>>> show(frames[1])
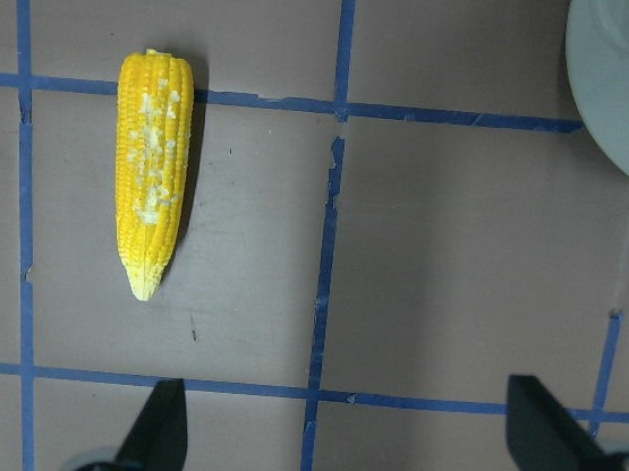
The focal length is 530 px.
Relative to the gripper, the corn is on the left.
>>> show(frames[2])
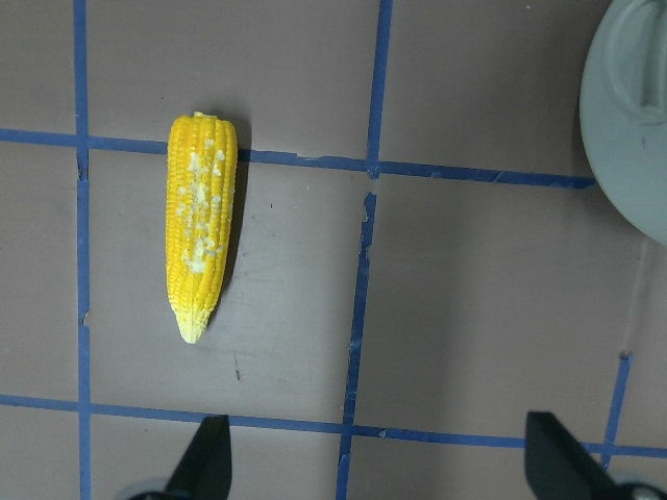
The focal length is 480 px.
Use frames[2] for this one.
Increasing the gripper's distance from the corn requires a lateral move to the right.
